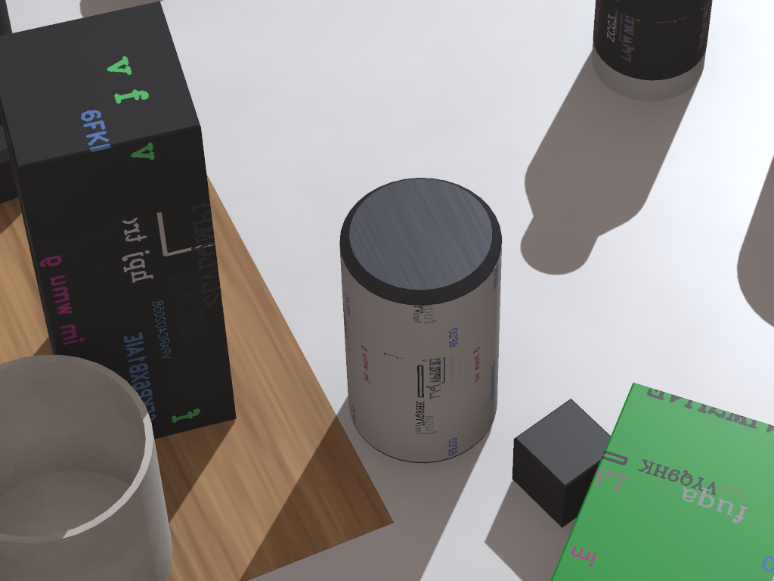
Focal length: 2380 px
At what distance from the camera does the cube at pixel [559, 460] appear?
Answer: About 100.4 cm from the camera.
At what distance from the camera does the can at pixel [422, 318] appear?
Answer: About 95.6 cm from the camera.
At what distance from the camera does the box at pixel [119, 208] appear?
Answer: About 92.8 cm from the camera.
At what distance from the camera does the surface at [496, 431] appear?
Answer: About 105.3 cm from the camera.
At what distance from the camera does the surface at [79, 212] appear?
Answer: About 92.3 cm from the camera.
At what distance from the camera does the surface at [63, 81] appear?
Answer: About 92.0 cm from the camera.
